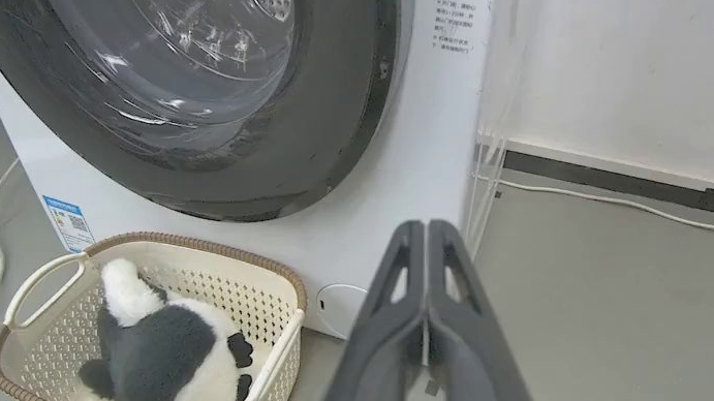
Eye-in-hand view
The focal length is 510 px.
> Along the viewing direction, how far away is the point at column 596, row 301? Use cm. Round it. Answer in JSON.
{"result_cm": 75}
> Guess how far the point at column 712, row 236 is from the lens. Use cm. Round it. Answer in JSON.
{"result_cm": 85}
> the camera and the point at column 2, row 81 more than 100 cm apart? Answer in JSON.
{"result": false}
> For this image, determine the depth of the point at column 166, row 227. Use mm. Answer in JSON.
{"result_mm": 679}
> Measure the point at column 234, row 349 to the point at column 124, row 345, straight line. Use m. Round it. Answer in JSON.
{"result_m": 0.12}
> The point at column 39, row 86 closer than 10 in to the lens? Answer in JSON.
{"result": false}
